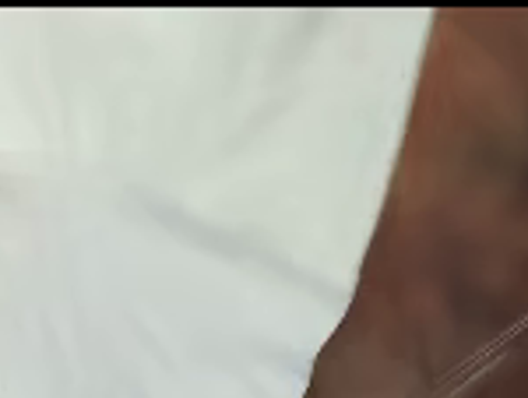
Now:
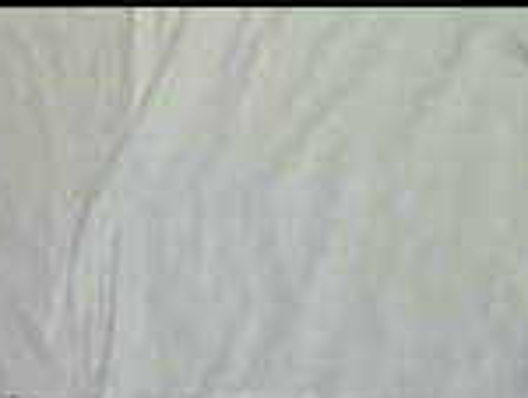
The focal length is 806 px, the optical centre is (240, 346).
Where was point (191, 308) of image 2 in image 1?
[43, 158]
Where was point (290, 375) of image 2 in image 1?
[182, 208]
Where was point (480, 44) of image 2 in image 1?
out of view
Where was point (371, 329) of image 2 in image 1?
[254, 96]
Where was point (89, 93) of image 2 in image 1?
out of view
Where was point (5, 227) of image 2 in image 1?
out of view
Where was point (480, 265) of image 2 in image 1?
out of view
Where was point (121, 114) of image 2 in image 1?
out of view
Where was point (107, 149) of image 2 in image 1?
out of view
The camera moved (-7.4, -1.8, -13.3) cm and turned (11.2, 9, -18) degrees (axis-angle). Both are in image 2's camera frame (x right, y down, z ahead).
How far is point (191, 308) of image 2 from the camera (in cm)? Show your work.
In image 1: (43, 158)
Lens distortion: small
Corrected for the turn = (43, 158) rotated by (-11.2, -9, 18) degrees = (-41, 240)
Disparity in x = -41 − 191 = -232 px
Pixels from centre = -41 − 240 = -281 px
Depth = (focal length × move right − pixels from centre × move ahead) ÷ disparity = (806 × (-7.4) − (-281) × (-13.3)) ÷ (-232) = (-5964.4 − 3737.3) ÷ (-232) = -9701.7 ÷ (-232) = 41.8 cm
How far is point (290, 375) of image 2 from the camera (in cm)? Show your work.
In image 1: (182, 208)
Lens distortion: small
Corrected for the turn = (182, 208) rotated by (-11.2, -9, 18) degrees = (77, 332)
Disparity in x = 77 − 290 = -213 px
Pixels from centre = 77 − 240 = -163 px
Depth = (focal length × move right − pixels from centre × move ahead) ÷ disparity = (806 × (-7.4) − (-163) × (-13.3)) ÷ (-213) = (-5964.4 − 2167.9) ÷ (-213) = -8132.3 ÷ (-213) = 38.2 cm
